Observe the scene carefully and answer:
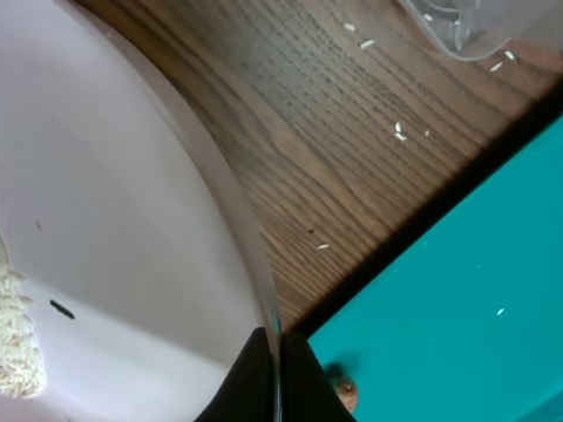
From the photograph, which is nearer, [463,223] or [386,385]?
[463,223]

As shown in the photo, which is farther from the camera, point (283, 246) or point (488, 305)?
point (488, 305)

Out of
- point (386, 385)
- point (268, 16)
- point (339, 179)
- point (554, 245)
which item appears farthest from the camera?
point (386, 385)

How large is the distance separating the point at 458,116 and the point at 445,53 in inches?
1.38

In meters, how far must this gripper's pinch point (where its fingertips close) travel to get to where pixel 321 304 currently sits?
0.159

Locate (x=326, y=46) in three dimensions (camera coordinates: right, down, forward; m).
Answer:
(0.020, -0.074, 0.171)

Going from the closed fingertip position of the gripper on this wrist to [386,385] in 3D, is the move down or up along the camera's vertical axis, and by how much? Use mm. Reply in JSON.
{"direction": "down", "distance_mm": 105}

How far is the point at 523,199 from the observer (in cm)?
23.4

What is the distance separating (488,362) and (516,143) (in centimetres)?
19.6

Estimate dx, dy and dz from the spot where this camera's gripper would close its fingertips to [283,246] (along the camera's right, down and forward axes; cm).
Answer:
(0.3, -1.3, 12.5)

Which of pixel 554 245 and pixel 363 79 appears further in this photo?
pixel 554 245

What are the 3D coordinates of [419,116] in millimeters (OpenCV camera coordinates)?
(71, -49, 197)

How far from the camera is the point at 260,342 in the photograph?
0.082 metres

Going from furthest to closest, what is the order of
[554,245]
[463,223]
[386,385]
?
[386,385], [554,245], [463,223]

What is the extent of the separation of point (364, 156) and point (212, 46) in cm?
9.3

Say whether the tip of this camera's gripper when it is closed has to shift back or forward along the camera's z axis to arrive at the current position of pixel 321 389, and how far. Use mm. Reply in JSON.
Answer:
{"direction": "back", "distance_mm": 31}

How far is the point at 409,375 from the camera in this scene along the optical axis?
30.2 centimetres

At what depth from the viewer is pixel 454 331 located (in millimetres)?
285

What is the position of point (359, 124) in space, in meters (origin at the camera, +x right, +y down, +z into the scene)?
(0.039, -0.043, 0.192)

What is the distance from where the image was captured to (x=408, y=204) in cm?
22.3

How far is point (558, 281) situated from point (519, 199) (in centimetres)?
9.6

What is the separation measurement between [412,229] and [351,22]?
125 mm

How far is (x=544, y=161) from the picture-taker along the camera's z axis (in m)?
0.223

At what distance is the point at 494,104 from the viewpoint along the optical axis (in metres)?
0.202

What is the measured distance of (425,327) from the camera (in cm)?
27.7

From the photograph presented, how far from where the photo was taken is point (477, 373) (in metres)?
0.321

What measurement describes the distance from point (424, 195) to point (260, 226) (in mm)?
97
